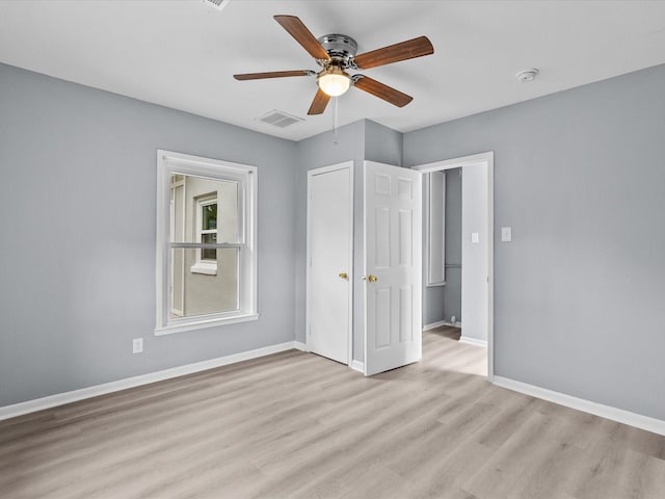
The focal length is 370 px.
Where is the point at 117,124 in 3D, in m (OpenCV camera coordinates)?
(-1.91, -1.11, 3.26)

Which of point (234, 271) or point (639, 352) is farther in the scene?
point (234, 271)

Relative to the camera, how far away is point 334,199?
4152 millimetres

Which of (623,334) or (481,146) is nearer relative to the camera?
(623,334)

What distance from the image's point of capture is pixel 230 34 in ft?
7.70

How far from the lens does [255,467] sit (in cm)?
216

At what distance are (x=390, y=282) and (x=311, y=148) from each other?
191cm

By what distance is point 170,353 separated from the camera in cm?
360

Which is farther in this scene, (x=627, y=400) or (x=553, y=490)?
(x=627, y=400)

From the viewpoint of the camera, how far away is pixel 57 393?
9.65 feet

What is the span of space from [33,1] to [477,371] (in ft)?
14.8

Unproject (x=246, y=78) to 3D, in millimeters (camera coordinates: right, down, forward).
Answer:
(-536, -1068, 2291)

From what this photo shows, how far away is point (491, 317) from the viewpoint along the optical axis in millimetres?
3490

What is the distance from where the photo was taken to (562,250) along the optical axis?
3.09m

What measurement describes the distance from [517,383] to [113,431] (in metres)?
3.30

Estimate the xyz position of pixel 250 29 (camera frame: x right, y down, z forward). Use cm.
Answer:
(-51, -138, 230)

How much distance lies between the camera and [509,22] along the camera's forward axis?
2.20 metres

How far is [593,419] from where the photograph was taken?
2789mm

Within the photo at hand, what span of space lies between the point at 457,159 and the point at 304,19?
2226 millimetres

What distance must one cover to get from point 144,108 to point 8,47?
103 cm

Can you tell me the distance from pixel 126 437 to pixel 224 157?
108 inches

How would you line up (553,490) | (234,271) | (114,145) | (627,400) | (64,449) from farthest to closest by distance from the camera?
(234,271) > (114,145) > (627,400) > (64,449) > (553,490)

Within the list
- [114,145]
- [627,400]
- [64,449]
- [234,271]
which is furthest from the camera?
[234,271]
